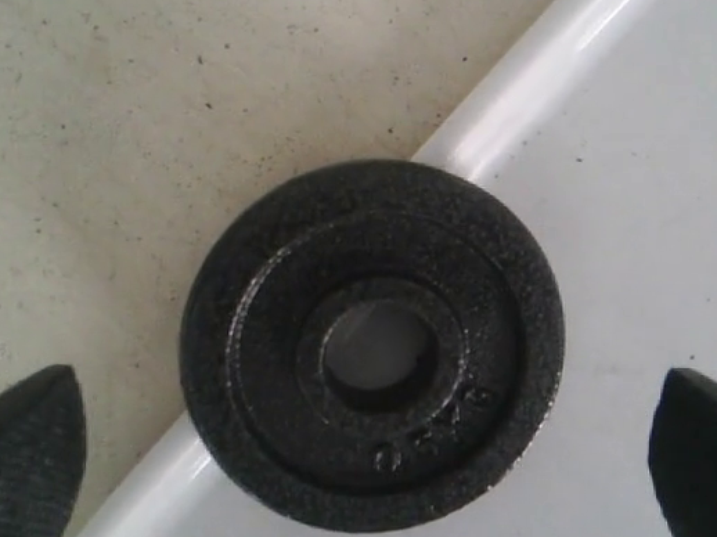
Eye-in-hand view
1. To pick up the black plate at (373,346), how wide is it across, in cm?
8.8
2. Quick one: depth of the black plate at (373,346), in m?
0.173
